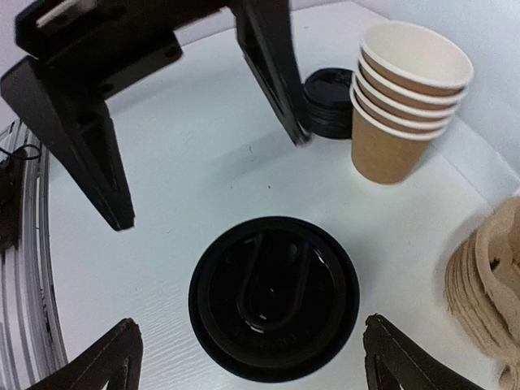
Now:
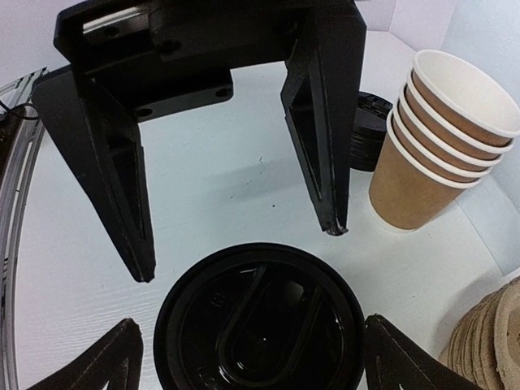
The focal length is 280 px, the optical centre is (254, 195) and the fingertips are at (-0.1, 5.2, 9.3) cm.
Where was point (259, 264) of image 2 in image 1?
[257, 233]
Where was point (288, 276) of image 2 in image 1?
[283, 238]
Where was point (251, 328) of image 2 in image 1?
[261, 283]
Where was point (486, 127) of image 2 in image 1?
[432, 83]
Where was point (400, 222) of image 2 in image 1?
[383, 178]
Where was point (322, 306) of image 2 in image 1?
[312, 256]
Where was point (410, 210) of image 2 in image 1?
[389, 166]
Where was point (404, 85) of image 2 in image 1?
[357, 61]
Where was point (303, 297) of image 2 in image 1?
[298, 253]
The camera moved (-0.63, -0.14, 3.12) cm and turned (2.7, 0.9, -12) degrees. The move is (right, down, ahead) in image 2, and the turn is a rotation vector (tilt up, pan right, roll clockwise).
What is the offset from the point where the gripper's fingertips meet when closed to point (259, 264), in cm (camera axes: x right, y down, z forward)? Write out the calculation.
Same point in image 1: (257, 233)
Lens distortion: small
Without the rotation = (257, 233) rotated by (-2.7, -0.9, 12) degrees = (243, 246)
Shift in y = 246 - 264 = -18 px
Pixels from centre = 246 - 195 = 51 px
Depth = (focal length · move down - pixels from centre · move ahead) / shift = (280 · (-0.14) - 51 · 3.12) / (-18) = (-39.2 - 159.12) / (-18) = -198.32 / (-18) = 11.0 cm
Right of the camera = (x - centre x) · depth / focal length = (259 - 254) · 11.0 / 280 = 0.2 cm
Down from the camera = (y - centre y) · depth / focal length = (264 - 195) · 11.0 / 280 = 2.7 cm
From the fingertips = (right, down, depth) - fingertips = (0.2, 2.7, 11.0) - (-0.1, 5.2, 9.3) = (0.3, -2.5, 1.7) cm
Between the fingers? no
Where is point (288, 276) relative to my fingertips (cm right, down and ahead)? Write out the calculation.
Same point in image 1: (283, 238)
Lens distortion: small
Without the rotation = (283, 238) rotated by (-2.7, -0.9, 12) degrees = (268, 256)
Shift in x = 268 - 288 = -20 px
Pixels from centre = 268 - 254 = 14 px
Depth = (focal length · move right - pixels from centre · move ahead) / shift = (280 · (-0.63) - 14 · 3.12) / (-20) = (-176.4 - 43.68) / (-20) = -220.08 / (-20) = 11.0 cm
Right of the camera = (x - centre x) · depth / focal length = (288 - 254) · 11.0 / 280 = 1.3 cm
Down from the camera = (y - centre y) · depth / focal length = (276 - 195) · 11.0 / 280 = 3.2 cm
From the fingertips = (right, down, depth) - fingertips = (1.3, 3.2, 11.0) - (-0.1, 5.2, 9.3) = (1.4, -2.0, 1.7) cm
Between the fingers? no
